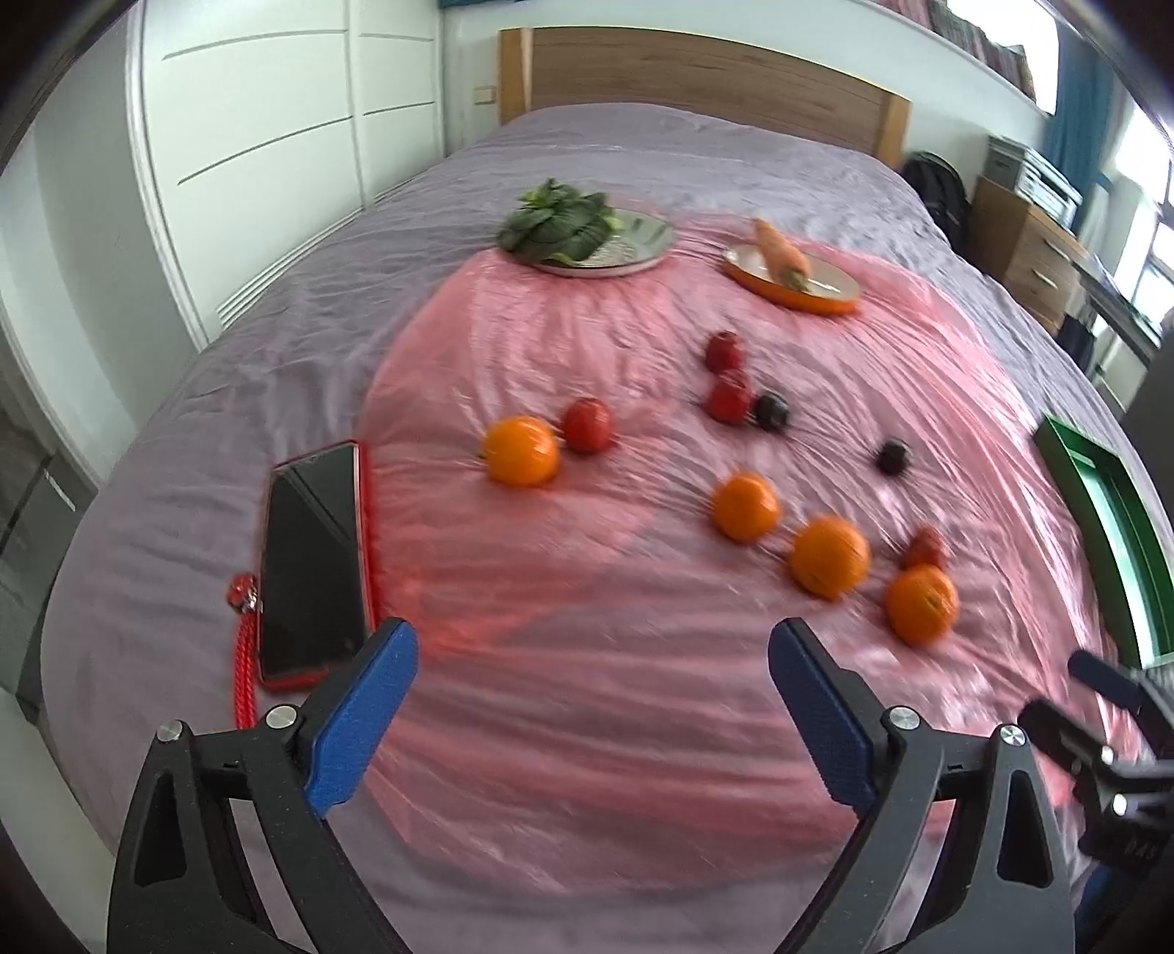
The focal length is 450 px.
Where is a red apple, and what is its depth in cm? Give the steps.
Position in the image: (588, 432)
Endpoints: (587, 398), (587, 453)
Size in the image = 453 - 398 = 55 px
Actual size ≈ 3.2 cm
Distance = focal length * actual size / size in the image = 450 * 3.2 / 55 = 26.2 cm
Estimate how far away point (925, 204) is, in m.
1.063
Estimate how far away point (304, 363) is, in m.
0.308
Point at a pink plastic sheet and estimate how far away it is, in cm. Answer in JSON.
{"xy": [593, 726], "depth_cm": 16.9}
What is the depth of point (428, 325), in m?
0.309
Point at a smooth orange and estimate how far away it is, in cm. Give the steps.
Position in the image: (519, 448)
Endpoints: (483, 451), (558, 451)
Size in the image = 558 - 483 = 75 px
Actual size ≈ 4.2 cm
Distance = focal length * actual size / size in the image = 450 * 4.2 / 75 = 25.2 cm
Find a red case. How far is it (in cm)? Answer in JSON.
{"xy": [303, 680], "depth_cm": 17.6}
